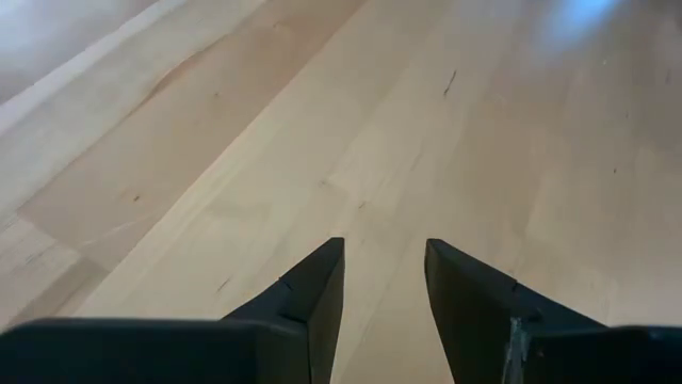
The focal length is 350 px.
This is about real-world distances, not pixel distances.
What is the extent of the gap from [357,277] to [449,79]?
0.442 ft

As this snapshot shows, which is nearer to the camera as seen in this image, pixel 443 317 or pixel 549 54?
pixel 443 317

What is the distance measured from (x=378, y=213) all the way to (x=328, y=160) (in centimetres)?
3.6

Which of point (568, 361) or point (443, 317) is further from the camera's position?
point (443, 317)

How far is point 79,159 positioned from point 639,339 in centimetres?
19.2

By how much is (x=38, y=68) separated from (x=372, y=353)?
0.21 metres

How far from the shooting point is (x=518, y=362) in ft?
0.18

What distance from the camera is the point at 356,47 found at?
0.684ft

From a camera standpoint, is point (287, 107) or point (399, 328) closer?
point (399, 328)

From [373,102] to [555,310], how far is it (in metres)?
0.15

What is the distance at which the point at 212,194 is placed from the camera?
15.5cm

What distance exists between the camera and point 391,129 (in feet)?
0.61

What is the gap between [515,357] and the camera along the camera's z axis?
0.06m

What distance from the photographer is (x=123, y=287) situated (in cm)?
13.3

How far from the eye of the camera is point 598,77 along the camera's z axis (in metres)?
0.23

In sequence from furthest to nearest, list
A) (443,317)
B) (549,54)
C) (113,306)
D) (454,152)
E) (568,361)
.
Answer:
1. (549,54)
2. (454,152)
3. (113,306)
4. (443,317)
5. (568,361)

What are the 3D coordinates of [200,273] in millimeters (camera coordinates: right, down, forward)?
(-58, 32, 139)

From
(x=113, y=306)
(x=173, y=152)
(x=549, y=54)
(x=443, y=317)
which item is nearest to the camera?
(x=443, y=317)

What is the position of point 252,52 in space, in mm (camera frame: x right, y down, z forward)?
(-52, -81, 195)

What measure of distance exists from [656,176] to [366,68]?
0.587 feet

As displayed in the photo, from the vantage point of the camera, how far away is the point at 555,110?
0.21 meters

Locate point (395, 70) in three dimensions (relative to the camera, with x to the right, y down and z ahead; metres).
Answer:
(0.031, -0.074, 0.205)

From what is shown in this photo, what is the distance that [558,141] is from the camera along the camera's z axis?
0.20 metres
